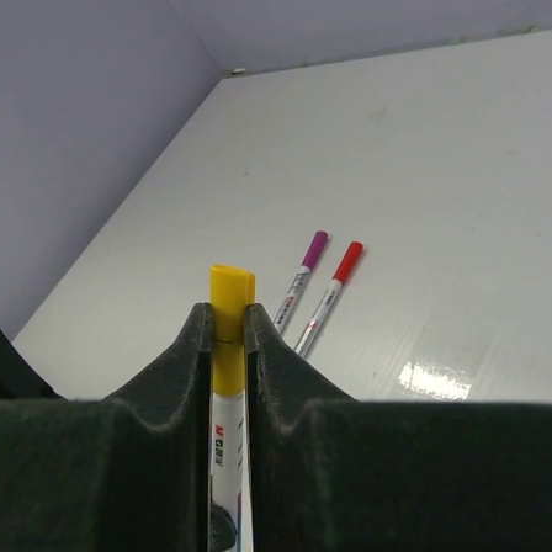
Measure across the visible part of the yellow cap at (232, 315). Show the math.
Physical span ~ 3.6 cm
Edge pixels: (232, 267), (232, 394)
Apparent span = 394 - 267 = 127 px
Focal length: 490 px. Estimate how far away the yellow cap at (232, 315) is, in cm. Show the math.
Distance = focal length * physical span / apparent span = 490 * 3.6 / 127 = 13.9 cm
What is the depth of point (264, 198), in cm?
57.0
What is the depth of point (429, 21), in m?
0.587
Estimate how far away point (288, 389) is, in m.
0.082
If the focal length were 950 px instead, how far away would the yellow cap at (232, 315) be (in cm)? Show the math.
Distance = focal length * physical span / apparent span = 950 * 3.6 / 127 = 26.9 cm
